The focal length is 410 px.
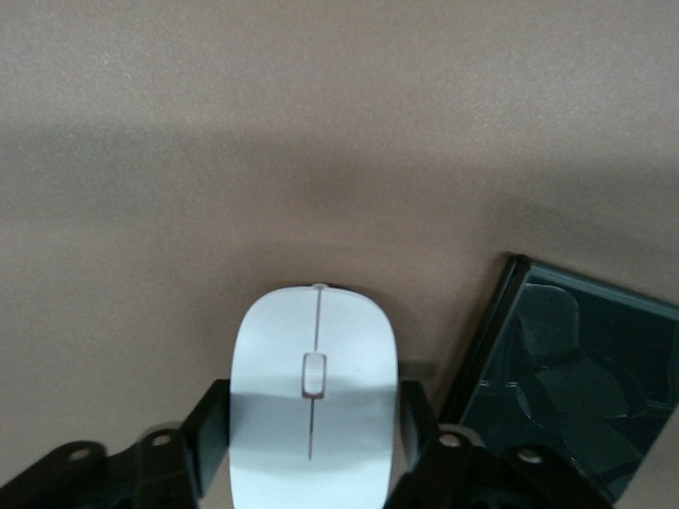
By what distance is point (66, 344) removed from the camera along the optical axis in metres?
0.153

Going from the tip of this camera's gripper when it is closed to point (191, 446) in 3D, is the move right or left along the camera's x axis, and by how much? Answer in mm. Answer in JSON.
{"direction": "left", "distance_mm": 34}

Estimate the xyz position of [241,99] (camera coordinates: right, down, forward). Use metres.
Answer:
(-0.032, -0.050, 0.129)

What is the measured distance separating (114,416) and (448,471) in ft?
0.432

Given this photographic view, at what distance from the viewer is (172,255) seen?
0.469ft

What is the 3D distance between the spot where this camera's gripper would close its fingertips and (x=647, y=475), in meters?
0.136

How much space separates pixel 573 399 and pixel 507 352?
0.103ft

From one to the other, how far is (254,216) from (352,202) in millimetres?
34

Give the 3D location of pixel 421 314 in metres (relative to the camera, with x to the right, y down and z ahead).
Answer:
(0.028, 0.020, 0.148)

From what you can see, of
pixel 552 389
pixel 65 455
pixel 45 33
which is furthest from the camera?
pixel 552 389

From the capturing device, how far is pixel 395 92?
12.8 centimetres

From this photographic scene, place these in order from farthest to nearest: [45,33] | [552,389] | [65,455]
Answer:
[552,389] > [45,33] > [65,455]

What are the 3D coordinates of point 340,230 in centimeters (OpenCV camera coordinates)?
(-0.1, -1.0, 14.0)

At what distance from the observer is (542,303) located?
137mm

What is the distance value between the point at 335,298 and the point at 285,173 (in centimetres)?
4.4

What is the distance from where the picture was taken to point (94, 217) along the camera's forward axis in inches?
5.50

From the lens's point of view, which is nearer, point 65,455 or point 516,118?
point 65,455

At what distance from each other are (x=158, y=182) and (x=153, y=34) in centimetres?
4.5

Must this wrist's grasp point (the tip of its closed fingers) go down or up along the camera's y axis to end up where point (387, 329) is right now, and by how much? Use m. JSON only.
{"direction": "up", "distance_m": 0.039}

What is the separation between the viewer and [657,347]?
141 mm

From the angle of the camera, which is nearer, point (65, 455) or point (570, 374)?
point (65, 455)

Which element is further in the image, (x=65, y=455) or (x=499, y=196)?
(x=499, y=196)

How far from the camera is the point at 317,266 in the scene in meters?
0.143

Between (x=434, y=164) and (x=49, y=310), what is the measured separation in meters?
0.147

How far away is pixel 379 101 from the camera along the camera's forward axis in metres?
0.129

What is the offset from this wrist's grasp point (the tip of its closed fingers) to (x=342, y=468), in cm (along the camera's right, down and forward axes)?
(1.0, 0.7, -2.9)

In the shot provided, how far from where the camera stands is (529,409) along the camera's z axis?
0.147 metres
